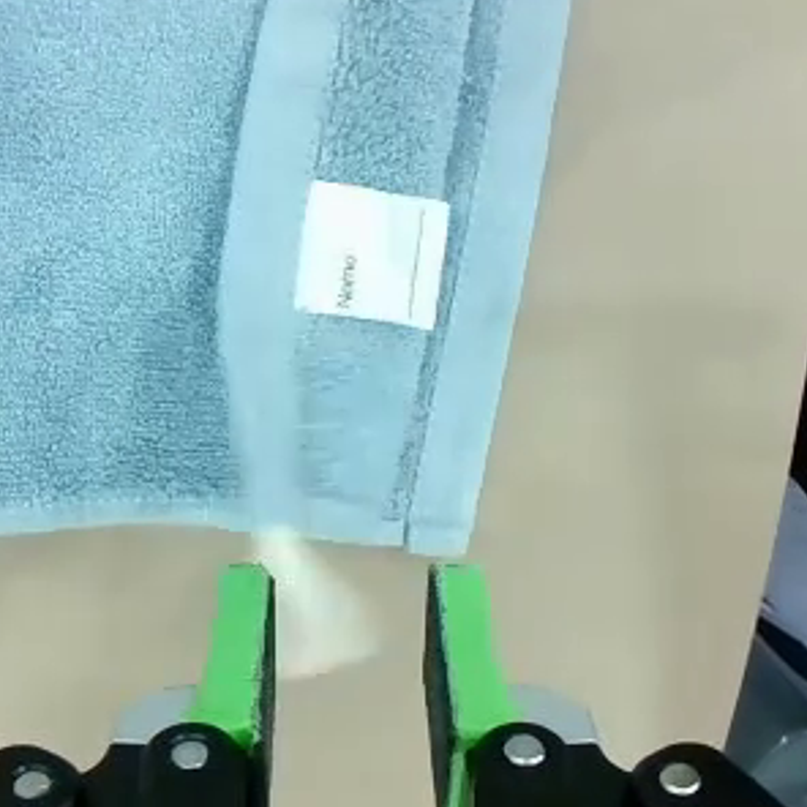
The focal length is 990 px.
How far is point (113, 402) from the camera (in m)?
0.23
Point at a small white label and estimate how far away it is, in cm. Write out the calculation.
Position in the image: (374, 246)
Edge pixels: (363, 317), (381, 191)
Size in the image = √((381 − 363)² + (317 − 191)²) = 127 px
Physical size ≈ 3.0 cm
Distance from the camera = focal length × physical size / size in the image = 990 × 3.0 / 127 = 23.4 cm
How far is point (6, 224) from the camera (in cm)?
21.5
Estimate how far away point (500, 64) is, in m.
0.23
